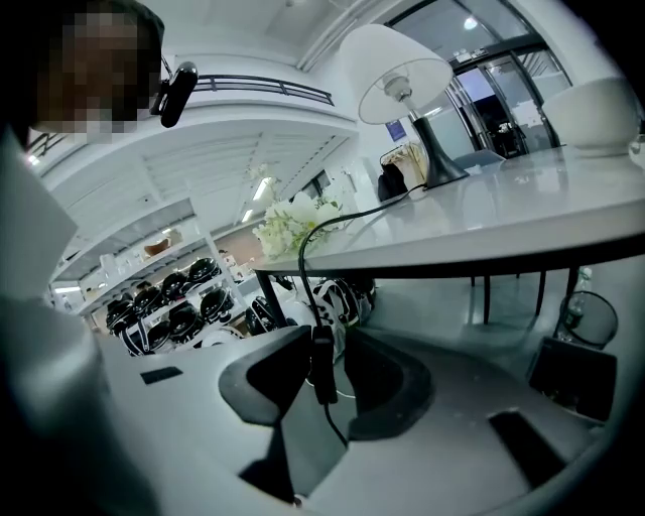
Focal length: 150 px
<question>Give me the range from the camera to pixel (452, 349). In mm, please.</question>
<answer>526 mm</answer>
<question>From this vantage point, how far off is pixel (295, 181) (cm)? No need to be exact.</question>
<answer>482 cm</answer>
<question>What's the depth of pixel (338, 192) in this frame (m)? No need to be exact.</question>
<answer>3.53 m</answer>
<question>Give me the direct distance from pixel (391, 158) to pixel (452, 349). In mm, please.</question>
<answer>3039 mm</answer>
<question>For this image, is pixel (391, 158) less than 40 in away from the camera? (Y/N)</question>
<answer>N</answer>
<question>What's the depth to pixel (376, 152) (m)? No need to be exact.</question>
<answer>2.80 m</answer>
